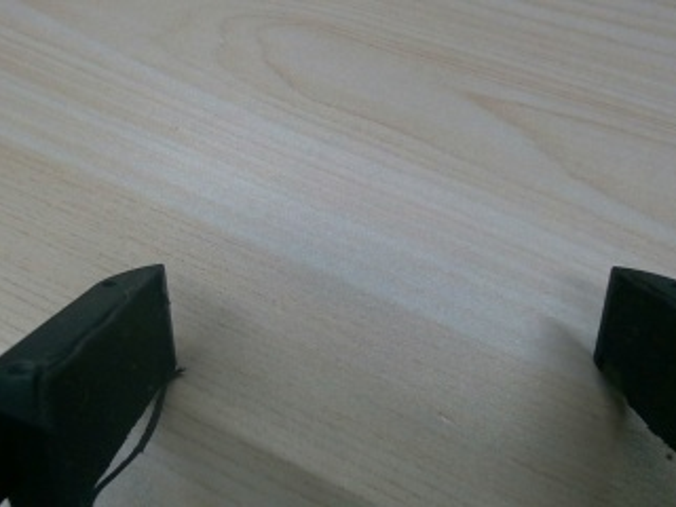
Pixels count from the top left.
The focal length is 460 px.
Operator: The point at (486, 379) vs the point at (195, 153), which is nearer the lens?
Robot: point at (486, 379)
Operator: Find the distance between the point at (311, 313) and the camera. I need it in mm.
Robot: 104
Operator: Need depth of the point at (463, 383) from the camera. I need it in mm.
Robot: 97
